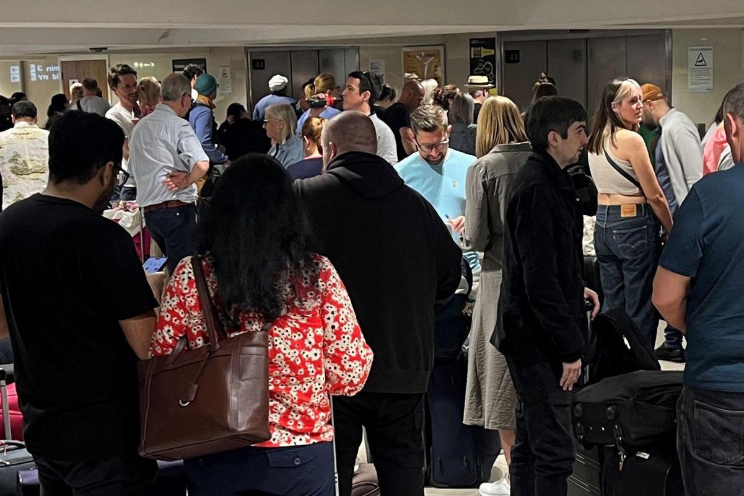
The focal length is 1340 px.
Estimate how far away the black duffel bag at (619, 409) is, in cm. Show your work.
Edge pixels: (571, 409), (675, 409)
True size ≈ 30.0 cm
Size in the image = 675 - 571 = 104 px
Depth = focal length * true size / size in the image = 1340 * 30.0 / 104 = 386.5 cm
